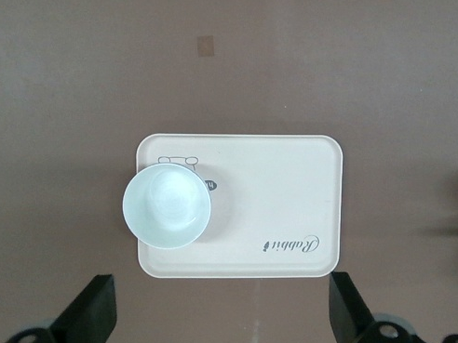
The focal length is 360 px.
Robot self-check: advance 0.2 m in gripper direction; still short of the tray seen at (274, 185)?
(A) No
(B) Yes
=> (B) Yes
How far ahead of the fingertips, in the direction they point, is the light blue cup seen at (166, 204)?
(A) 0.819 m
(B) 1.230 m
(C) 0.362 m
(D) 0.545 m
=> (C) 0.362 m
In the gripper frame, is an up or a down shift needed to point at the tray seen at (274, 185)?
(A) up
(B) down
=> (B) down
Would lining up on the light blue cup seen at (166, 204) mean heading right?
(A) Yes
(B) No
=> (B) No
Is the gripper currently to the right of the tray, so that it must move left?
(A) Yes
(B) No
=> (B) No
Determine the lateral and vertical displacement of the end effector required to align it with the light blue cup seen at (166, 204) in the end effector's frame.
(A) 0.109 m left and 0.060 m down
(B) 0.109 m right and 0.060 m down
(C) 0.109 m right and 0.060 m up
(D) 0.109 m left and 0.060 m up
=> (A) 0.109 m left and 0.060 m down
